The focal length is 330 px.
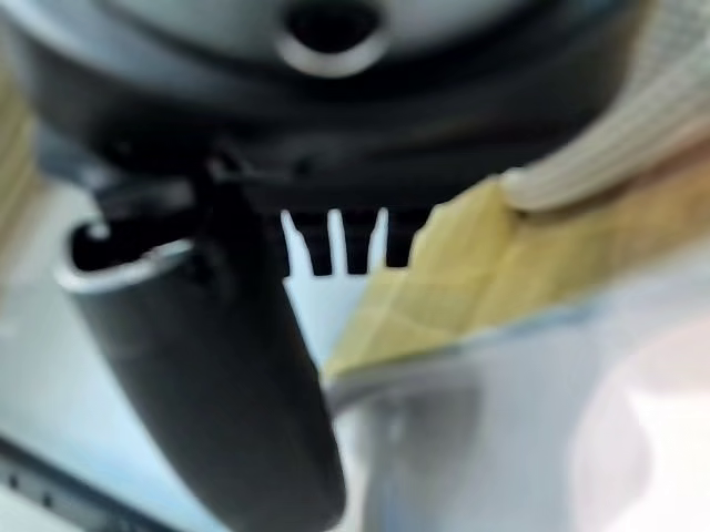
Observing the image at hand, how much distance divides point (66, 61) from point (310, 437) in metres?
0.086

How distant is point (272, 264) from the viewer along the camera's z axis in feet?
0.238

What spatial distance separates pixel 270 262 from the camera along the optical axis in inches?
2.81

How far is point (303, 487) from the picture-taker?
92 mm

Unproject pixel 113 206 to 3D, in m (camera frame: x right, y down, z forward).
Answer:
(-0.043, -0.013, 0.060)

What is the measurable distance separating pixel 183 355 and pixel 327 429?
0.049 meters

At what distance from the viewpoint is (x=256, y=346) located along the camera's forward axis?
0.229 ft

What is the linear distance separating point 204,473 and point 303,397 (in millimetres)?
29

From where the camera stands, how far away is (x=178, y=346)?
0.205ft

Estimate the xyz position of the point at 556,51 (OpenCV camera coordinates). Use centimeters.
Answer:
(2.7, -3.0, 4.4)

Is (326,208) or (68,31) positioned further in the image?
(326,208)

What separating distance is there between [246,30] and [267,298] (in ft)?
0.150

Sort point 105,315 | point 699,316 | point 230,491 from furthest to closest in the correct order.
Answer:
point 699,316 → point 230,491 → point 105,315

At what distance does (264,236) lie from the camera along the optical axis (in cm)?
7.1

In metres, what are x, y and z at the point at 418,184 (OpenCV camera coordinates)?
(0.013, -0.018, 0.063)

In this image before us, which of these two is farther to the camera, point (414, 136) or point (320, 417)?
point (320, 417)

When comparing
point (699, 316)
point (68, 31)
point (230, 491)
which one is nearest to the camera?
point (68, 31)

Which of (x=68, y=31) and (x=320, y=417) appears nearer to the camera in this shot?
(x=68, y=31)

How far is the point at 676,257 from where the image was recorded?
13.3cm

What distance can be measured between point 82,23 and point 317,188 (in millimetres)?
38

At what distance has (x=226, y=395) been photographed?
0.070m

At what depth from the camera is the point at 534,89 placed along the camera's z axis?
0.047 m

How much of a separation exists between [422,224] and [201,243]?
0.251 ft
